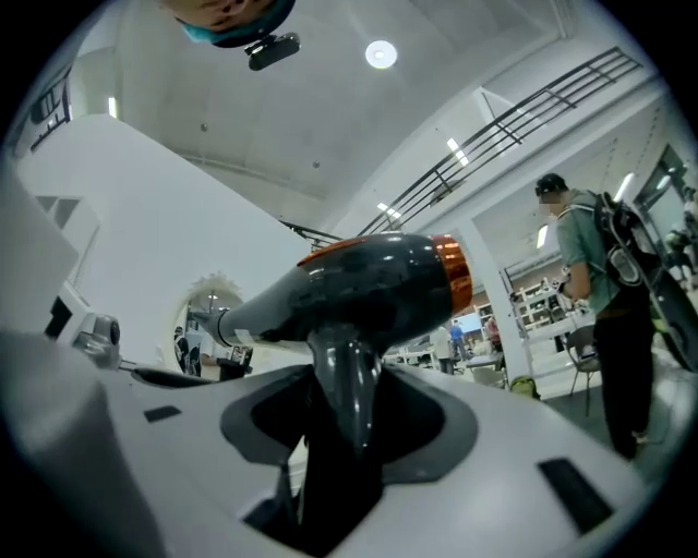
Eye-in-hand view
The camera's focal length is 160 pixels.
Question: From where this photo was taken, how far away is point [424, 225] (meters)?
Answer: Looks like 2.213 m.

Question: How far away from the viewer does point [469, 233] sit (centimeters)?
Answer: Somewhere near 172.2 cm.

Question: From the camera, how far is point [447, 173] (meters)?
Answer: Roughly 2.221 m from the viewpoint.

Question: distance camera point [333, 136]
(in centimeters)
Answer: I'd estimate 295.6 cm.

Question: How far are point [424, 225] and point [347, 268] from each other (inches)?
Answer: Estimated: 98.5 in.

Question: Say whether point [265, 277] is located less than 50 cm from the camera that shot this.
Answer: Nope

